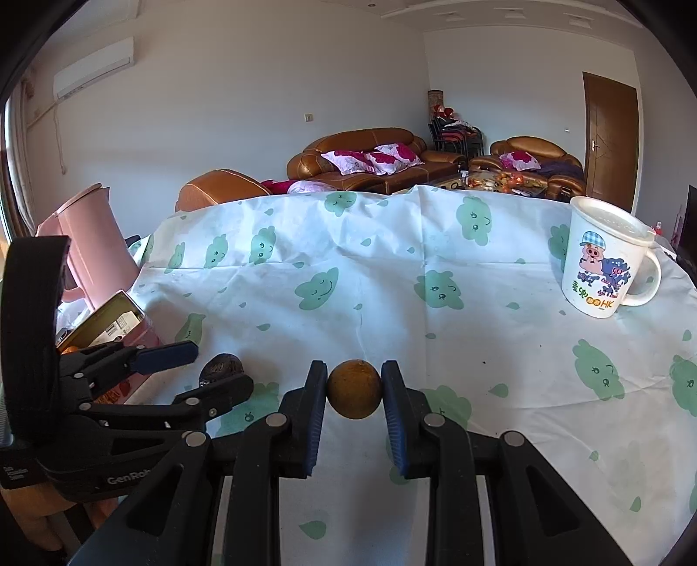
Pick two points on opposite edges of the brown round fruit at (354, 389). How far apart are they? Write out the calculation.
Real size ≈ 2.6 cm
Edges: (354, 359), (354, 419)
Apparent size = 419 - 359 = 60 px
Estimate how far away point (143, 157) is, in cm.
149.3
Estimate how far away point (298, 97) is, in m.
2.190
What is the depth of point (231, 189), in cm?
117.2
